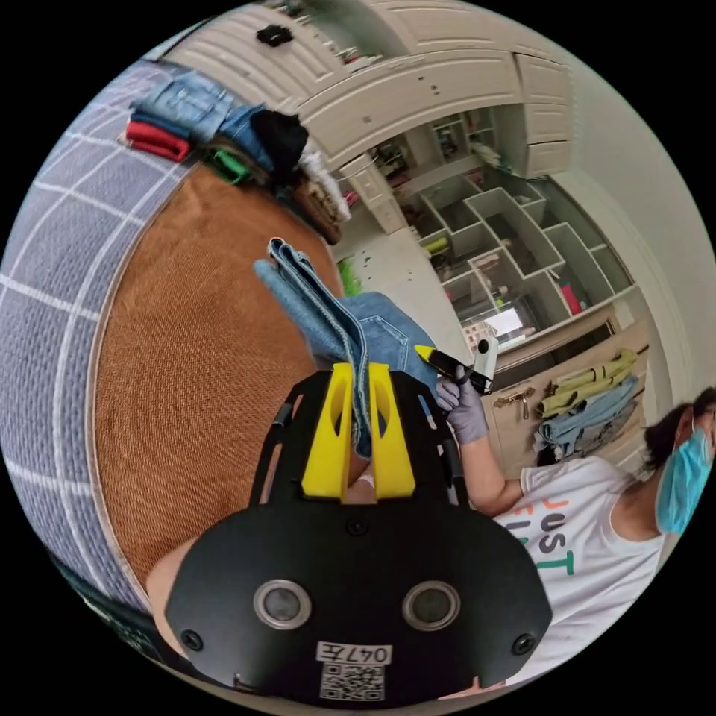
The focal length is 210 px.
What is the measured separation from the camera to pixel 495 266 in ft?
7.099

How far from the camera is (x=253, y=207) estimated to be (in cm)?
70.8

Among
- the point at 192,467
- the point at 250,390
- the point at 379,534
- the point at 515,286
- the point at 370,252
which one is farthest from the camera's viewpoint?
the point at 370,252

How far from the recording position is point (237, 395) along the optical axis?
437 mm

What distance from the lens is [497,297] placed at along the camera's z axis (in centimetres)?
205.4

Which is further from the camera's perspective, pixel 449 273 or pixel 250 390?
pixel 449 273

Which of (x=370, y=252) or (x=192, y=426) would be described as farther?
(x=370, y=252)

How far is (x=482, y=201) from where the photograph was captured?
2.245 metres

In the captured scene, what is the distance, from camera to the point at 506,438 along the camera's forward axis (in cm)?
168.2

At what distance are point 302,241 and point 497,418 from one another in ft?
6.748

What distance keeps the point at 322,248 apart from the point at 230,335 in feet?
3.276

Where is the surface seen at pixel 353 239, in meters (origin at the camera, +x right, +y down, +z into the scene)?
(-0.112, -1.960, 2.991)

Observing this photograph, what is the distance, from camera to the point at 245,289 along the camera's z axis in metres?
0.560

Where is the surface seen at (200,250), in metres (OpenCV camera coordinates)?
(-0.455, -0.321, 0.442)

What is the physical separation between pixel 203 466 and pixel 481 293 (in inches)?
110.19

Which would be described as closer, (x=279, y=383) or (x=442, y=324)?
(x=279, y=383)

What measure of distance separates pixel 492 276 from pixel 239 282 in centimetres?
272.2

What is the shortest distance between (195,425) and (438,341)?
7.427 ft

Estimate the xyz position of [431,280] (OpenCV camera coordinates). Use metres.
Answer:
(0.866, -1.001, 2.362)

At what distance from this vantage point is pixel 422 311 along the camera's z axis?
2.369 meters

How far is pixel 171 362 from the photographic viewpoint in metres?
0.317

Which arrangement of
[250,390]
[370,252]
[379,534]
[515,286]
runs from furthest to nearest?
[370,252] > [515,286] > [250,390] > [379,534]

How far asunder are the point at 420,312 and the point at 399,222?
1.360 meters
